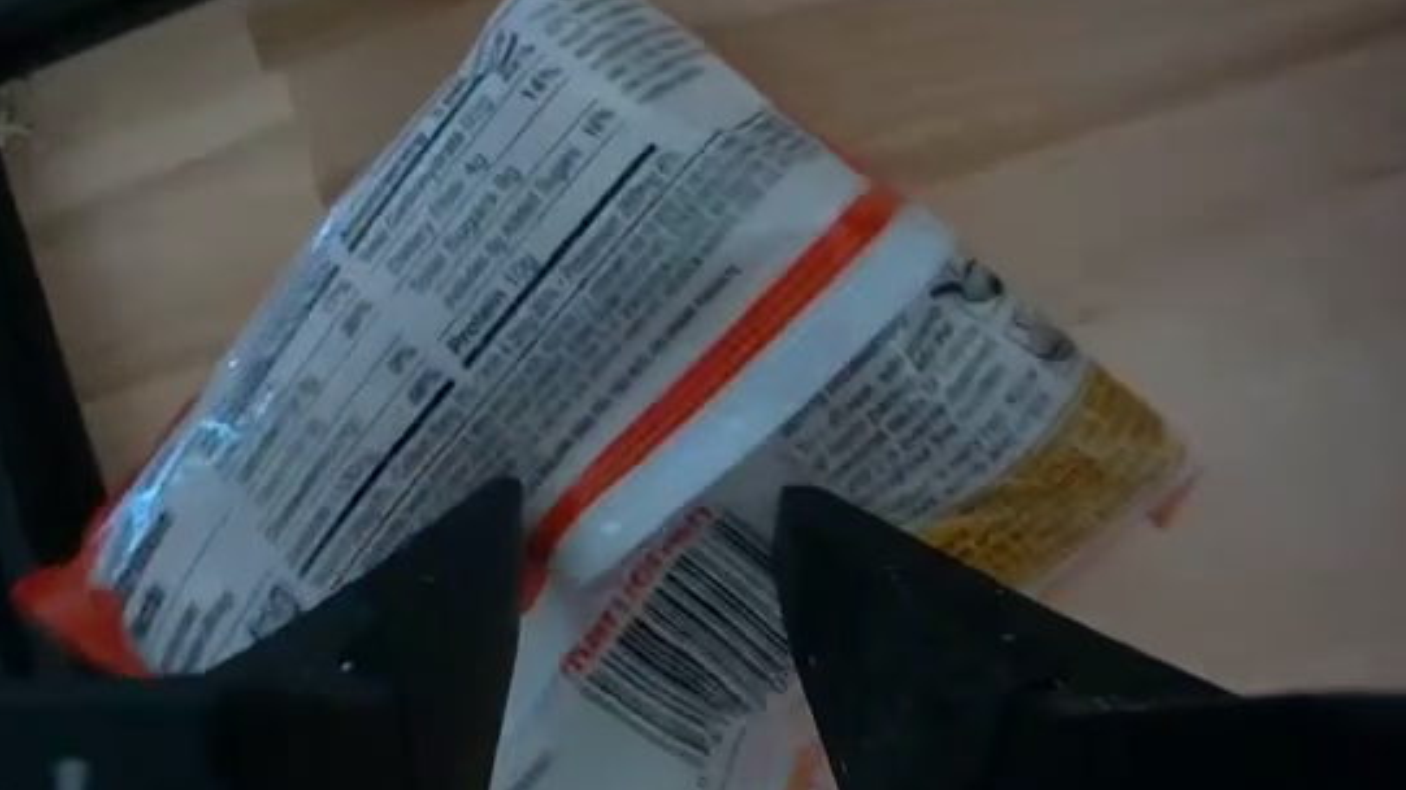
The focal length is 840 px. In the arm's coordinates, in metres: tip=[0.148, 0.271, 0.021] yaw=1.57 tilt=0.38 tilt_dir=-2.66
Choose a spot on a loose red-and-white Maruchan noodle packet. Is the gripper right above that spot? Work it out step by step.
Loose red-and-white Maruchan noodle packet: at (606, 349)
Spot straight below the gripper: (662, 526)
Gap right in the image ≈ -0.005 m
Gap up in the image ≈ 0.022 m
Image right, in the arm's axes = (cos(yaw), sin(yaw)) = (cos(1.57), sin(1.57)) = (0.001, 1.000)
Image up, in the arm's axes = (-sin(yaw), cos(yaw)) = (-1.000, 0.001)
Move = gap right * image right + gap up * image up = -0.005 * (0.001, 1.000) + 0.022 * (-1.000, 0.001) = (-0.022, -0.005) m
New position = tip + move = (0.148, 0.271) + (-0.022, -0.005) = (0.126, 0.266) m
Distance to move = sqrt((-0.022)^2 + (-0.005)^2) = 0.023 m
Lined up (within 0.02 m)? 0.023 >= 0.02, so no
